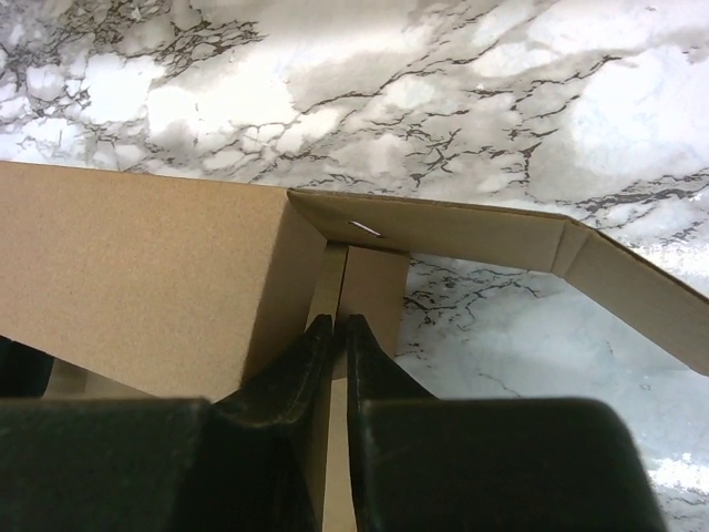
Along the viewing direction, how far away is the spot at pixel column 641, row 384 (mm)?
Seen from the camera, the spot at pixel column 641, row 384 lies at a depth of 141mm.
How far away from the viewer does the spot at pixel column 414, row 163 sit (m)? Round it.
The spot at pixel column 414, row 163 sits 0.17m from the camera.
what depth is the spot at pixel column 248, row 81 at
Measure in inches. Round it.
In camera coordinates, the spot at pixel column 248, row 81 has a depth of 8in.
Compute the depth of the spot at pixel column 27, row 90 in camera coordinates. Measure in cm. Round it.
The z-distance from the camera to the spot at pixel column 27, row 90 is 28cm.
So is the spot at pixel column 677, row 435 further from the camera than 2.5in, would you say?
yes
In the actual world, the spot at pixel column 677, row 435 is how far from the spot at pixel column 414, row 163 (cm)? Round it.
From the spot at pixel column 677, row 435 to the spot at pixel column 414, row 163 it is 13cm.
